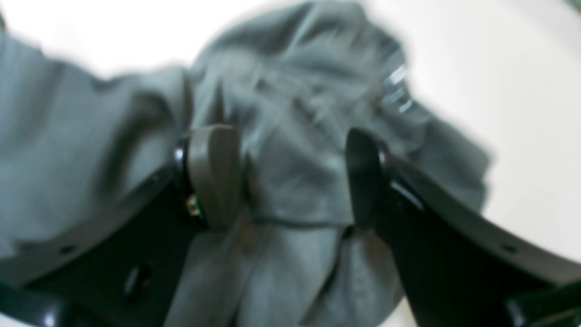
The actual distance between pixel (80, 42) and pixel (100, 42) is close to 1.4cm.
Pixel (418, 203) lies at roughly 7.0cm from the camera.
Of pixel (512, 77) and pixel (100, 42), the one nearer the lens is pixel (100, 42).
The camera depth at pixel (451, 19) is 24.5cm.
Pixel (521, 42) appears at a camera distance of 25.1cm.
Measured from the camera, pixel (97, 55) is 18.8cm away.
The camera is separated from pixel (80, 42) by 18.9cm.
The Euclidean distance from pixel (521, 42) to pixel (97, 55) measures 39.1cm.
